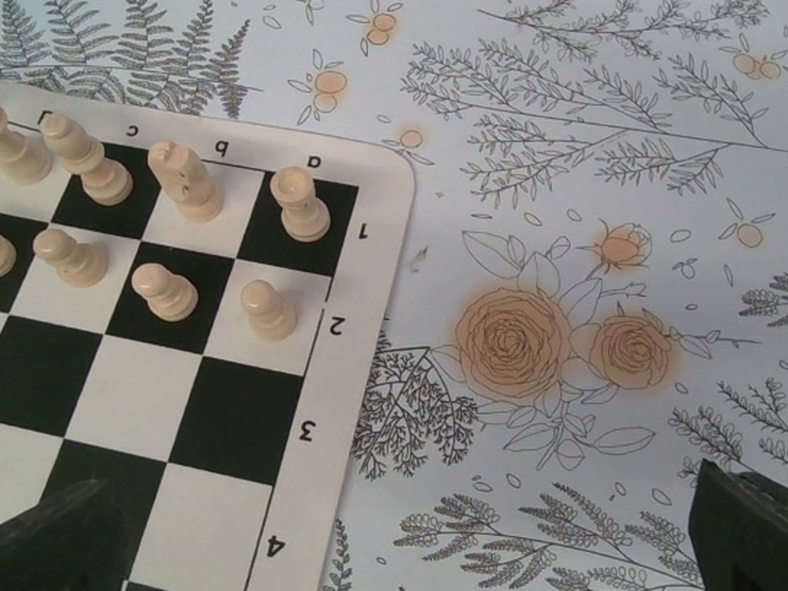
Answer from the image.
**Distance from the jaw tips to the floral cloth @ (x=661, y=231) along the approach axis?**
14.8 cm

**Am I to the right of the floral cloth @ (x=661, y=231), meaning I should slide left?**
no

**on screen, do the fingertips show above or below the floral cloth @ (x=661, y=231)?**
below

